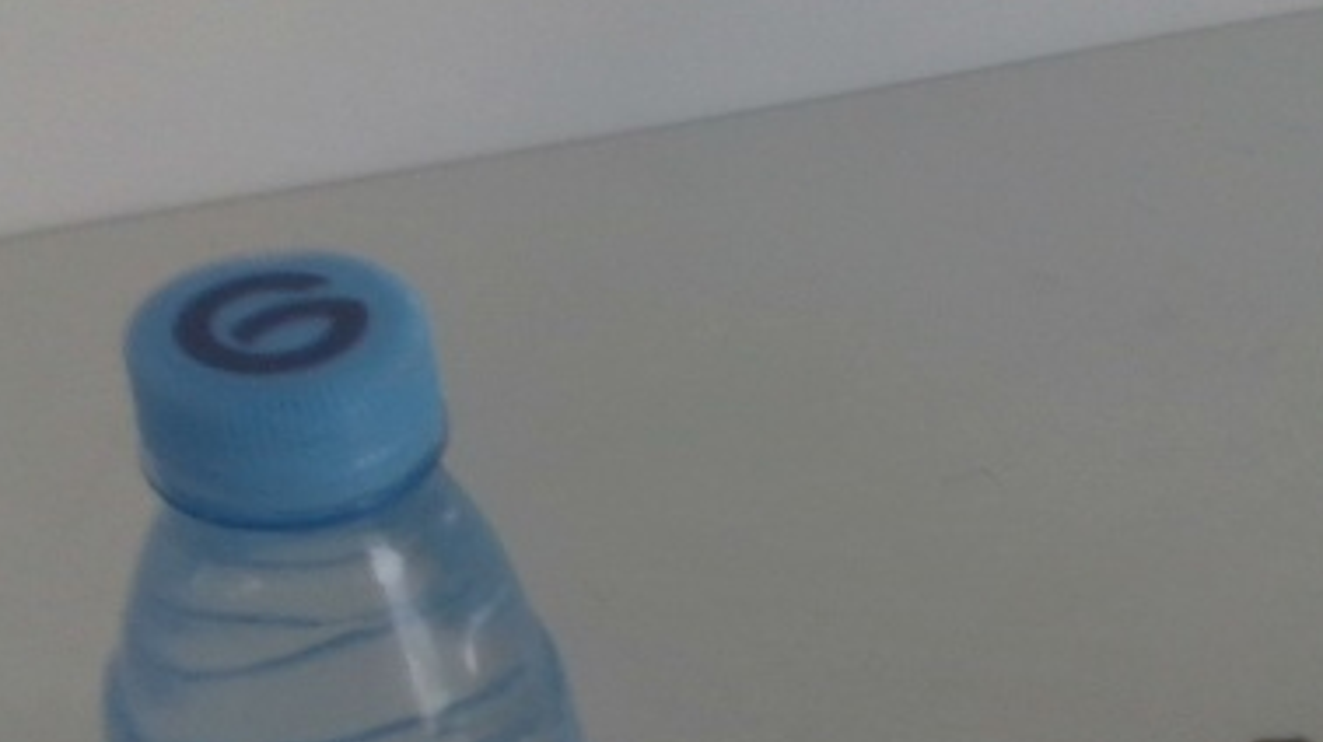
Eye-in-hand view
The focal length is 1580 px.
What's the camera depth reading for the blue cap at (274,344)? Answer in a sentence.

From the look of it, the blue cap at (274,344) is 15 cm from the camera.

What's the blue cap at (274,344)'s width? Tell me briefly.

The blue cap at (274,344) is approximately 3 cm in width.

